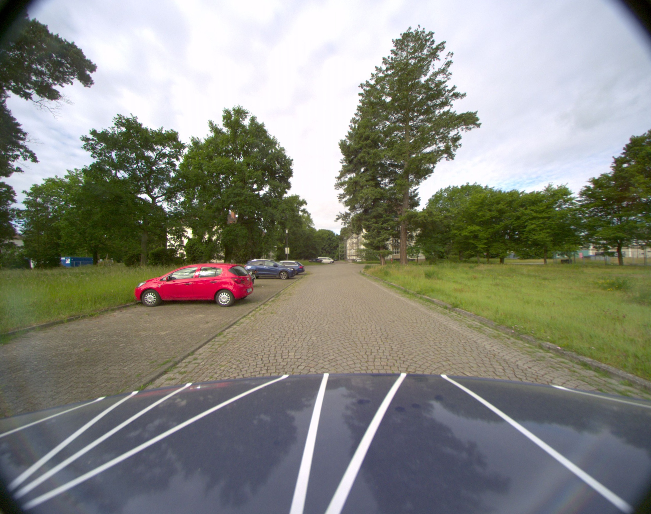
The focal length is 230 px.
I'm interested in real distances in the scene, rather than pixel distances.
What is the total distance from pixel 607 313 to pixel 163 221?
3347 cm

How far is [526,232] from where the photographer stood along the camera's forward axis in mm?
29532

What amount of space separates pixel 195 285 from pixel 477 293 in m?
10.8

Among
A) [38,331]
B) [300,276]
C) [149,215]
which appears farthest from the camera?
[149,215]

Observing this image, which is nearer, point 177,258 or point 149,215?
point 149,215

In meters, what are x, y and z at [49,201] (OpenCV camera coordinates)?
(-42.86, -8.96, 35.39)

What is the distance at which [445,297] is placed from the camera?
8.33 metres

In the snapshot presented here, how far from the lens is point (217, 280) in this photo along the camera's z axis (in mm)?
7797

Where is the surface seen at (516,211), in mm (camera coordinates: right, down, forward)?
(26352, -6659, 31856)

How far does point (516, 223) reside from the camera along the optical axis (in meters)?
29.3

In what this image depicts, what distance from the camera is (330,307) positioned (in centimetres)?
776

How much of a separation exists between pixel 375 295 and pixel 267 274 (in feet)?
33.8

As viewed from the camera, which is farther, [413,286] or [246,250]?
[246,250]

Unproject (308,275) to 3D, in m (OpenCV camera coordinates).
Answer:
(-1.89, 1.66, 23.21)

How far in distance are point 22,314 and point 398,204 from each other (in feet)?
108

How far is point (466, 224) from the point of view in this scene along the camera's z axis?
35.4 metres

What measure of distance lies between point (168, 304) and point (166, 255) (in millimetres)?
32531

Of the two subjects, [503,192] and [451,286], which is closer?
[451,286]

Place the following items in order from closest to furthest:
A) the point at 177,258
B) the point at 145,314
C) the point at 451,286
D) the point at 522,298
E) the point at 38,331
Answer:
the point at 38,331 → the point at 145,314 → the point at 522,298 → the point at 451,286 → the point at 177,258

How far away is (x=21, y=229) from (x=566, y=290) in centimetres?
6043

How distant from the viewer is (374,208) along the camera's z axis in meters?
30.1

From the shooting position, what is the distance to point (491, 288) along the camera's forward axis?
10.9m

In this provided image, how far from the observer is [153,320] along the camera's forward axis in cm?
659
